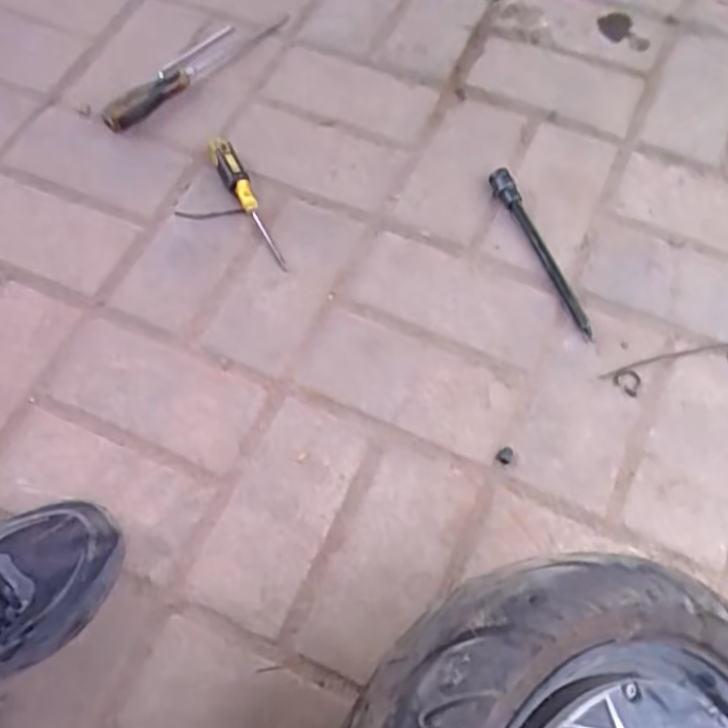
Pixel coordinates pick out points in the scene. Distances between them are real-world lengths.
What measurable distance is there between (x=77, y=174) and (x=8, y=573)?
1.202 ft

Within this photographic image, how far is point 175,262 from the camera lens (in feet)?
2.121

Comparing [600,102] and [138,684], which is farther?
[600,102]

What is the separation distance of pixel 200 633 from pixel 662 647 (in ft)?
1.069

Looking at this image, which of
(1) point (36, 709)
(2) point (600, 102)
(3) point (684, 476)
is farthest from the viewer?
(2) point (600, 102)

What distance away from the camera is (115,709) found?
0.515 meters

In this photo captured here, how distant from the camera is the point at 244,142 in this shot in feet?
2.297

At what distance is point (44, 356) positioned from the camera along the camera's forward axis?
61.0 centimetres

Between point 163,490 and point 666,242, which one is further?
point 666,242

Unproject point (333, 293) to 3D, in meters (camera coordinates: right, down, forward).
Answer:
(-0.028, -0.064, 0.637)

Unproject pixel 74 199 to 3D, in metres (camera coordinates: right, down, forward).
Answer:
(-0.272, -0.155, 0.660)

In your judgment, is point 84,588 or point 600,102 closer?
point 84,588

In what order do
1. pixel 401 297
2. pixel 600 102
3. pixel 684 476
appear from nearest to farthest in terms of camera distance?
pixel 684 476
pixel 401 297
pixel 600 102

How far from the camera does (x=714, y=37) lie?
778mm

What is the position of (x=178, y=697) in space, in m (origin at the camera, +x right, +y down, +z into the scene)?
(-0.137, 0.246, 0.518)

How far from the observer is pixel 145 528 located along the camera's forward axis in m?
0.561

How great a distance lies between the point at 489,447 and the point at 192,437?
252mm

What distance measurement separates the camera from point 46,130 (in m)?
0.674

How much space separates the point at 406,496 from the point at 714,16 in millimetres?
655

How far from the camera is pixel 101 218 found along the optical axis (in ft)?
2.153

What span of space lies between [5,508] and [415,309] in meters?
0.383

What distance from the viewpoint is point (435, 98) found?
0.725 metres

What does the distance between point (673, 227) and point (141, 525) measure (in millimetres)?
556
